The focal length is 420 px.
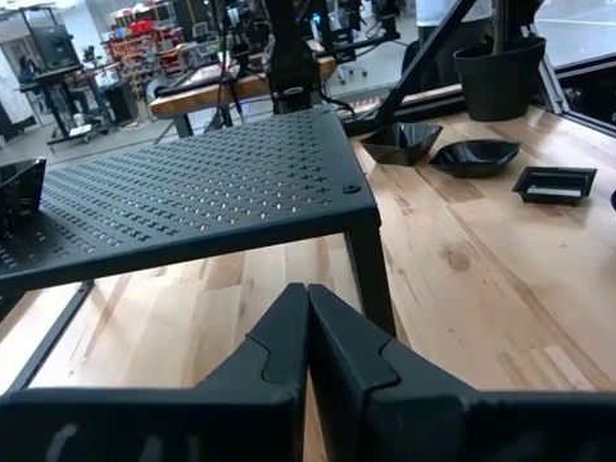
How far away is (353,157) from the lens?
0.837 ft

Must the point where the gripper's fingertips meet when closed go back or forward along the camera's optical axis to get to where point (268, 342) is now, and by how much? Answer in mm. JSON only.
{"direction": "back", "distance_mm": 39}

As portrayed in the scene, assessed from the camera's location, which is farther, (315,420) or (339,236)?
(339,236)

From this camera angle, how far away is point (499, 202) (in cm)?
44.6

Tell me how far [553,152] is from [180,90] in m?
0.806

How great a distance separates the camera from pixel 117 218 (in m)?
0.243

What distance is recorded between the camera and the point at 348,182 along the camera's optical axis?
222 millimetres

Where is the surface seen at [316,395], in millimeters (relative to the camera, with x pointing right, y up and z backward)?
(2, -36, -91)

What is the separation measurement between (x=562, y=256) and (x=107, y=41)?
402.5 centimetres

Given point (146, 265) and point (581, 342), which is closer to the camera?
point (146, 265)

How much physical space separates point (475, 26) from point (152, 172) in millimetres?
640

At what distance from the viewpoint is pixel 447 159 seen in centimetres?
51.7

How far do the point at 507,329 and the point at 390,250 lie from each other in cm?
13.5

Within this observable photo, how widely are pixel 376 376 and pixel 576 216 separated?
16.11 inches

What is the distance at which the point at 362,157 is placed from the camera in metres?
0.642

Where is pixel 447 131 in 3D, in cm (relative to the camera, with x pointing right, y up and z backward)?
(22.1, 15.9, -68.6)

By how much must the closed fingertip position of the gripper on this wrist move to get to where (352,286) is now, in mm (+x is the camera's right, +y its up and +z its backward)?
(37, -29, -260)

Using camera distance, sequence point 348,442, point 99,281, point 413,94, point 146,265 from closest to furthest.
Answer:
point 348,442, point 146,265, point 99,281, point 413,94

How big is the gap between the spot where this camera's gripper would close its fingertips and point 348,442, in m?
0.043

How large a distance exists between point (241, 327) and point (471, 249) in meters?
0.215

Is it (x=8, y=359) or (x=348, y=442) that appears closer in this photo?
(x=348, y=442)

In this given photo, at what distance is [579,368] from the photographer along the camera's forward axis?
25.8 cm

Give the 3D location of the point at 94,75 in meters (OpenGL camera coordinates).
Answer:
(-1.897, 1.385, -3.536)

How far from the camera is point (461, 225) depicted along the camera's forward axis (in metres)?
0.421

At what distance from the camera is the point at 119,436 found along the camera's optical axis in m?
0.034

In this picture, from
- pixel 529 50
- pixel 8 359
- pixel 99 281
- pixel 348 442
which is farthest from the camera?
pixel 529 50

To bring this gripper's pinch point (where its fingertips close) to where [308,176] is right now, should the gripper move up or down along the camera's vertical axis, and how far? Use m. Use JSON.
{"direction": "up", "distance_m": 0.052}
